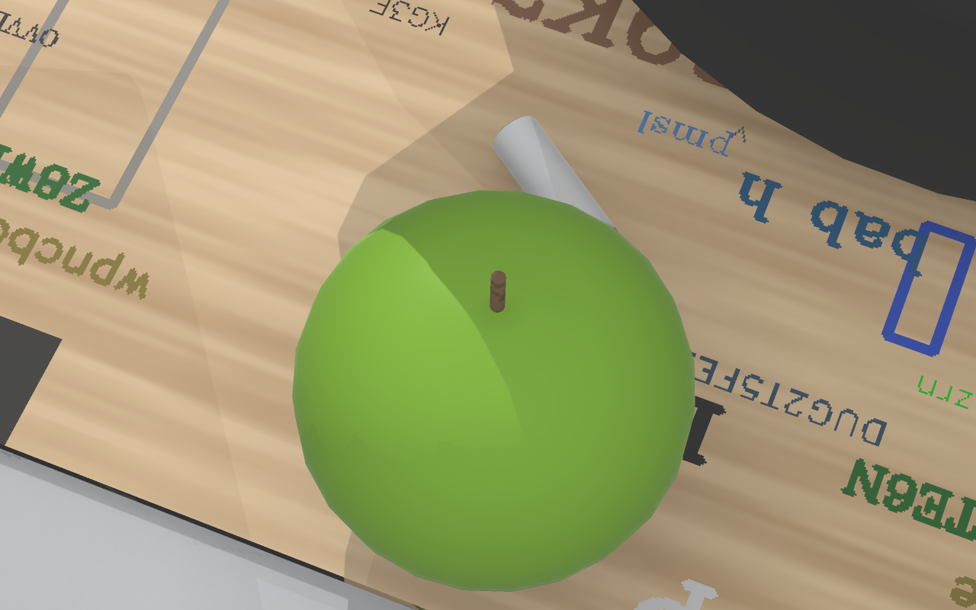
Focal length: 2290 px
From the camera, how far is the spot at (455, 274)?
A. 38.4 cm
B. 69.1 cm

A. 38.4 cm

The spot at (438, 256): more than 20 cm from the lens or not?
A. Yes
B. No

A. Yes

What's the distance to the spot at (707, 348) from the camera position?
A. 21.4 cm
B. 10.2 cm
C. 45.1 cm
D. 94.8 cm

C. 45.1 cm

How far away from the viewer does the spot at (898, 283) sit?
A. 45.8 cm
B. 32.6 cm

A. 45.8 cm

